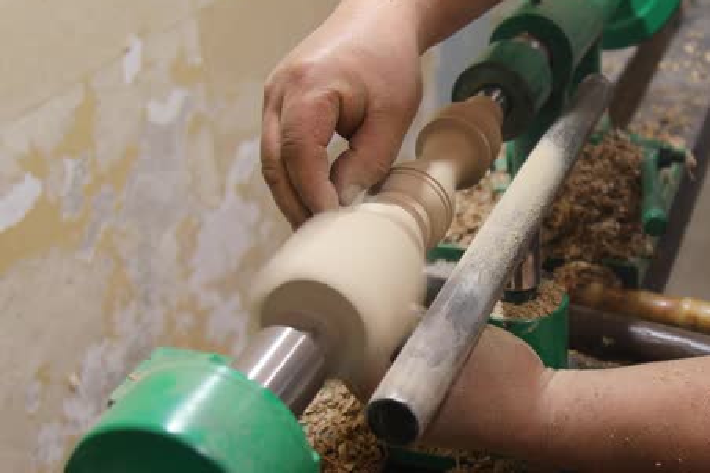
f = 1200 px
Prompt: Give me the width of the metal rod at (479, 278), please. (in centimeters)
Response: 3.3 cm

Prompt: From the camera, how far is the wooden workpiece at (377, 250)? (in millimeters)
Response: 722 mm

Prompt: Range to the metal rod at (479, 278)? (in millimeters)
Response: 782 mm

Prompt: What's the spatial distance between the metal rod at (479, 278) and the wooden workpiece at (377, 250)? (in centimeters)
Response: 8.9 cm

